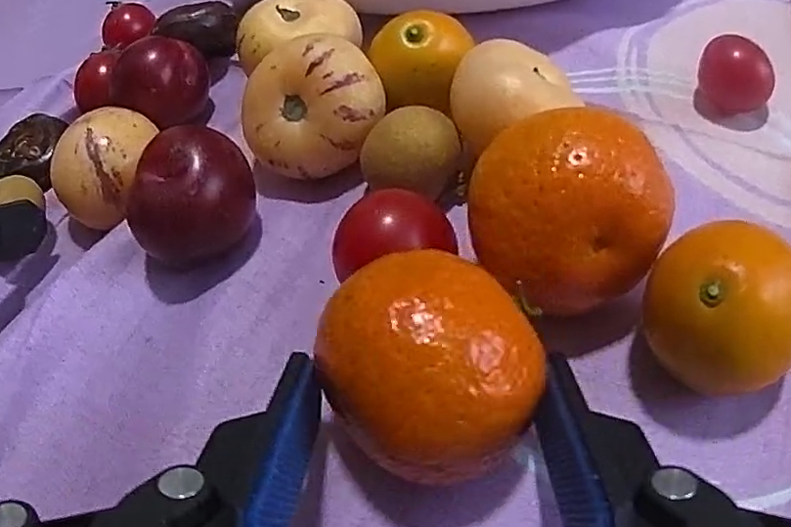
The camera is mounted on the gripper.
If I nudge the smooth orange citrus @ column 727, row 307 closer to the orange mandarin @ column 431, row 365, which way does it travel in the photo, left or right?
left
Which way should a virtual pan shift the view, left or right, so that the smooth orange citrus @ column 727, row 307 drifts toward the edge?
left
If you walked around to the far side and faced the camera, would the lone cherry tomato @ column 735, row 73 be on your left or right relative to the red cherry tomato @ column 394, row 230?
left
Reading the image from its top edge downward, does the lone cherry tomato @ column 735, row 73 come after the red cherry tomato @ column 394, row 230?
no
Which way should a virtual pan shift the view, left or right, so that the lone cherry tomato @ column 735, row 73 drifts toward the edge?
left
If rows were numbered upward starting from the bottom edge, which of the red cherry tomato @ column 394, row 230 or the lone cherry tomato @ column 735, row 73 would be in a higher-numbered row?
the lone cherry tomato
